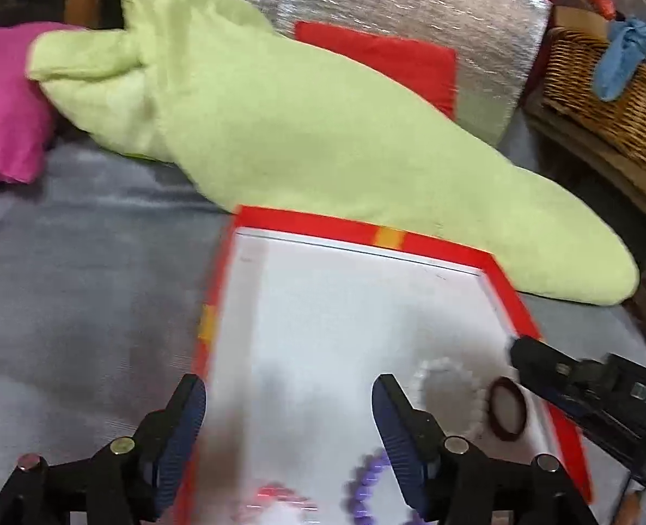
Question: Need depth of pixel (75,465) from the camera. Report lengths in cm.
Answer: 5.6

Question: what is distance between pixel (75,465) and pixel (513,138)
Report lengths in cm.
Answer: 115.3

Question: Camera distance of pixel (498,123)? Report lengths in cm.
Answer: 80.1

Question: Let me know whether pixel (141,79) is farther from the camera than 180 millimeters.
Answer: yes

